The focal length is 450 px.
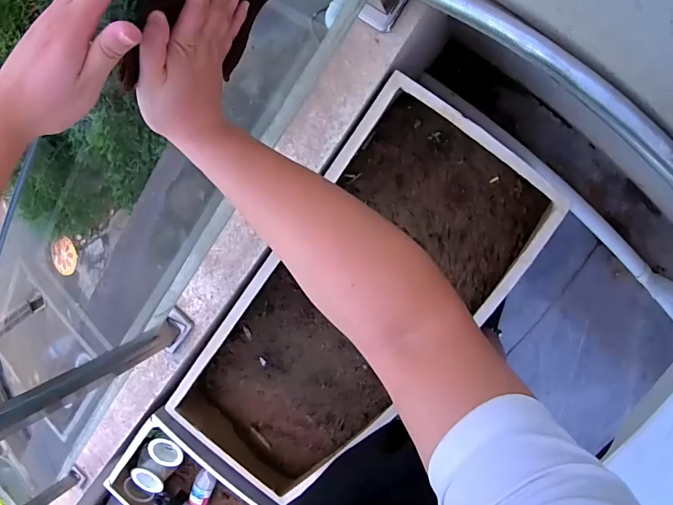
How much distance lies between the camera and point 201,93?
349 millimetres

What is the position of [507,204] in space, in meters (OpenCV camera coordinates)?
(0.371, -0.093, 0.907)

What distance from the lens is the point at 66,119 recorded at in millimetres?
252

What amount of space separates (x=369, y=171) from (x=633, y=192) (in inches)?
32.77

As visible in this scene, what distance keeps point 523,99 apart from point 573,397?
0.889m

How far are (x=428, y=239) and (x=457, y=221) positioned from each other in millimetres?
75

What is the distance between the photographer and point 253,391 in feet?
3.891

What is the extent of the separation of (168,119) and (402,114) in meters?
0.691

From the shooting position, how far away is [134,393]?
109.1 centimetres

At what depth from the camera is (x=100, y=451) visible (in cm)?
122.1

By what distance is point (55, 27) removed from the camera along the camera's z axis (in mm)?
215

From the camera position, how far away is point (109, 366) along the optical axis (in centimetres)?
79.0

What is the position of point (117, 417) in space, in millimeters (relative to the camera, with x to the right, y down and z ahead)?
(-614, 502, 1135)

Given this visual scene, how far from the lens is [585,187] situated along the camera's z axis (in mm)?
1141

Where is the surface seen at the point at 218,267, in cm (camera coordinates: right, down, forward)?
(-25.4, 3.4, 94.8)

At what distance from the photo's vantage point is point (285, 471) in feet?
3.845
